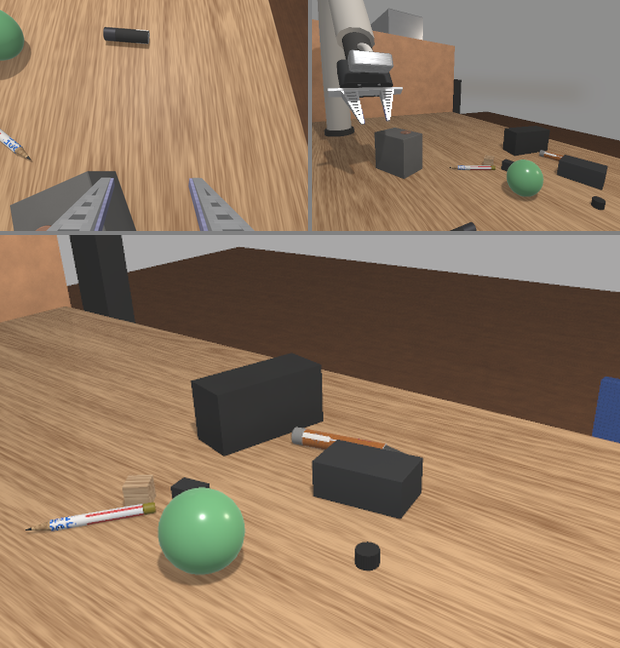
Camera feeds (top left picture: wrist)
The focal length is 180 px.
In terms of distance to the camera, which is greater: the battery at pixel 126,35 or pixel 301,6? Of the battery at pixel 126,35 and pixel 301,6, the one with the larger depth is pixel 301,6.
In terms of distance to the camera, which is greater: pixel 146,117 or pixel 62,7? Of pixel 146,117 and pixel 62,7, the one with the larger depth is pixel 62,7.
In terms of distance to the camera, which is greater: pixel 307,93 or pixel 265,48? Of pixel 307,93 and pixel 265,48, the one with the larger depth is pixel 307,93.
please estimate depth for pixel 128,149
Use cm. In camera coordinates, pixel 128,149 has a depth of 21.6 cm.
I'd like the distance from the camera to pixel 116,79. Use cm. From the lens, pixel 116,79 is about 24.6 cm away.
